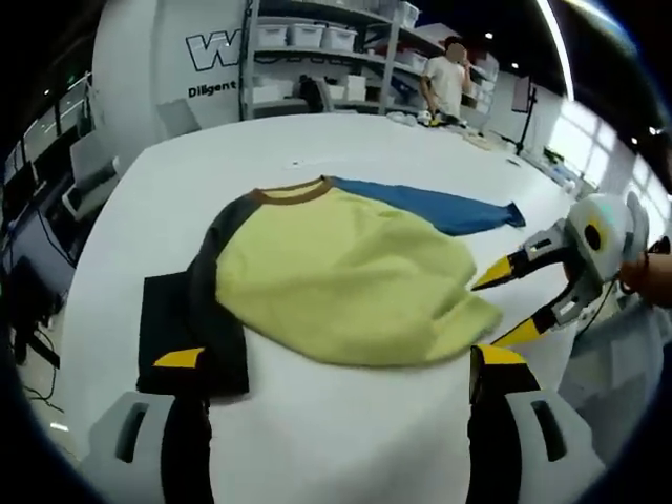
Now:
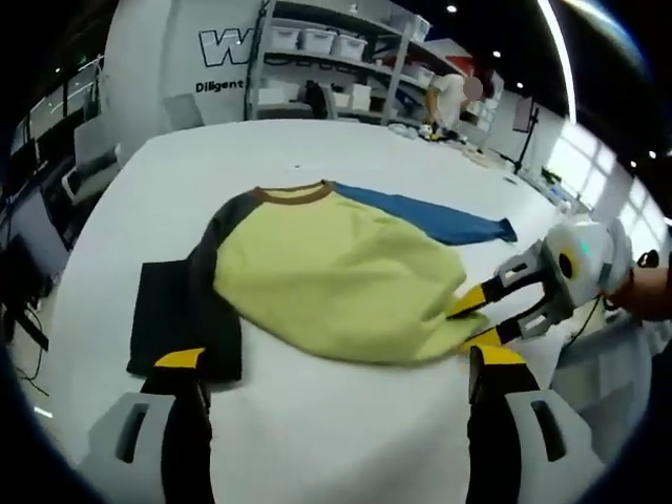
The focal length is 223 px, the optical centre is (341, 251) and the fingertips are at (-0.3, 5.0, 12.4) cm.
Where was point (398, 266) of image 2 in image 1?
[405, 263]
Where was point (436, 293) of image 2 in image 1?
[446, 288]
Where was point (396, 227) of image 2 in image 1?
[401, 220]
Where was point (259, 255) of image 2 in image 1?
[260, 259]
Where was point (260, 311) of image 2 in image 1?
[264, 319]
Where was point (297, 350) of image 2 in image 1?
[303, 357]
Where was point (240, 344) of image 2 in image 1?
[246, 355]
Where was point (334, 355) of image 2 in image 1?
[340, 361]
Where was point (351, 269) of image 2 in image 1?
[356, 269]
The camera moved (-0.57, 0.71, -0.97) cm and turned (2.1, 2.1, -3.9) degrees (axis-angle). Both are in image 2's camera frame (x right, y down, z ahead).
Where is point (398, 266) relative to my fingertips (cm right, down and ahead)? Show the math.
In image 1: (405, 263)
Lens distortion: small
With the camera's turn undone = (405, 263) rotated by (-2.1, -2.1, 3.9) degrees = (395, 275)
Parallax in y = 275 − 266 = 9 px, too small to triangulate
Depth ≈ 22.1 cm
Right of the camera ≈ 5.8 cm
Down from the camera ≈ 1.5 cm
From the fingertips = (right, down, depth) − fingertips = (5.8, 1.5, 22.1) − (-0.3, 5.0, 12.4) = (6.1, -3.5, 9.7) cm
Between the fingers? no
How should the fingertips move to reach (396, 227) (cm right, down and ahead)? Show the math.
In image 1: (401, 220)
Lens distortion: small
With the camera's turn undone = (401, 220) rotated by (-2.1, -2.1, 3.9) degrees = (394, 232)
Parallax in y = 232 − 227 = 5 px, too small to triangulate
Depth ≈ 24.0 cm
Right of the camera ≈ 6.1 cm
Down from the camera ≈ -2.7 cm
From the fingertips = (right, down, depth) − fingertips = (6.1, -2.7, 24.0) − (-0.3, 5.0, 12.4) = (6.4, -7.7, 11.6) cm
Between the fingers? no
